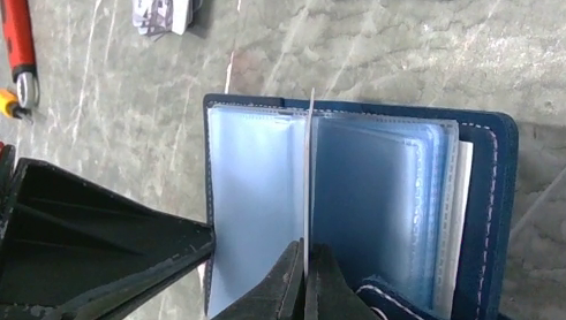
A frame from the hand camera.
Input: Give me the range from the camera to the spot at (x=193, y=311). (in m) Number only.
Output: 0.26
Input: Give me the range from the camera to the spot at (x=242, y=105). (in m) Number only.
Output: 0.19
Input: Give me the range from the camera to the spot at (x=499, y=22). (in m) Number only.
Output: 0.12
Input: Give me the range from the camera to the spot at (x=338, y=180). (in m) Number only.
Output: 0.15
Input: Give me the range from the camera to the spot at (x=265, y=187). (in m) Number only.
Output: 0.18
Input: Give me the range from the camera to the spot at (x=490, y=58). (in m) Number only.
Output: 0.12
